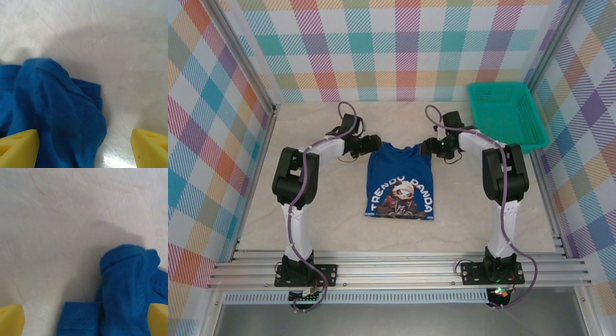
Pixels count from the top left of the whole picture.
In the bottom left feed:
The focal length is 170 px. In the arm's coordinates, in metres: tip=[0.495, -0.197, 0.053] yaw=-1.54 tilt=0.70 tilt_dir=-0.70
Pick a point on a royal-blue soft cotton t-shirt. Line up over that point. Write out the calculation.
Royal-blue soft cotton t-shirt: pixel (129, 287)
Spot straight below the gripper: (69, 303)
Error right in the image ~ 0.034 m
Error up in the image ~ 0.010 m
Image right, in the arm's axes = (cos(yaw), sin(yaw)) = (cos(-1.54), sin(-1.54)) = (0.031, -1.000)
Image up, in the arm's axes = (-sin(yaw), cos(yaw)) = (1.000, 0.031)
Move = error right * image right + error up * image up = 0.034 * (0.031, -1.000) + 0.010 * (1.000, 0.031) = (0.011, -0.034) m
New position = tip + move = (0.495, -0.197) + (0.011, -0.034) = (0.506, -0.231) m
Length of the move = sqrt(0.011**2 + (-0.034)**2) = 0.036 m
Lined up to begin with (within 0.02 m)? 0.036 >= 0.02, so no
